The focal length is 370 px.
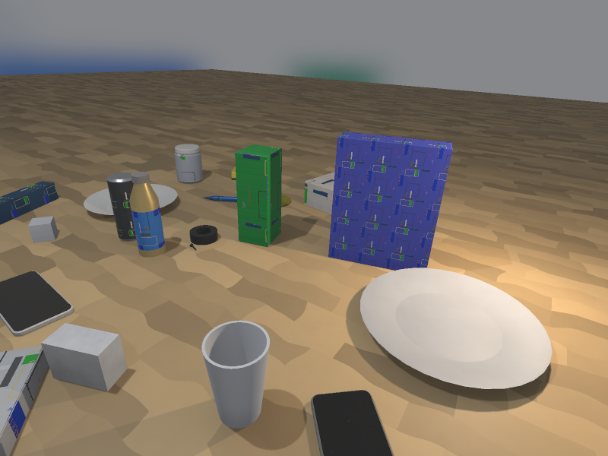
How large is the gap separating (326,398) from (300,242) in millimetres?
398

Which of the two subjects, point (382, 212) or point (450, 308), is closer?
point (450, 308)

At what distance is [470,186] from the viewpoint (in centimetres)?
117.1

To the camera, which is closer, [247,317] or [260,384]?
[260,384]

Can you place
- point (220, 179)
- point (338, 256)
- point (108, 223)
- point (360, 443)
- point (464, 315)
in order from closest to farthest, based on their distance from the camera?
1. point (360, 443)
2. point (464, 315)
3. point (338, 256)
4. point (108, 223)
5. point (220, 179)

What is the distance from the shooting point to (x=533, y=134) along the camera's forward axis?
200.1cm

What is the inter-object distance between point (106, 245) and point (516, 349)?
2.450ft

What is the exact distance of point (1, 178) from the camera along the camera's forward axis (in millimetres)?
1079

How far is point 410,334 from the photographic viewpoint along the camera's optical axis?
540 mm

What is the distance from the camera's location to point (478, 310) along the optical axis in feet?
1.955

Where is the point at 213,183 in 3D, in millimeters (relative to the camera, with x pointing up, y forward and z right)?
(134, 1107, -270)

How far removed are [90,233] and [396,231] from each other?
637 millimetres

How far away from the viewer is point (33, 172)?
1139 mm

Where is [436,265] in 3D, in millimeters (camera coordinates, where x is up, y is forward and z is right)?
(-74, 725, 261)

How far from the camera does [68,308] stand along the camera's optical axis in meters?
0.555

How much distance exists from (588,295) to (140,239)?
32.34 inches

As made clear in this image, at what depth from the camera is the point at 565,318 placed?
591 millimetres
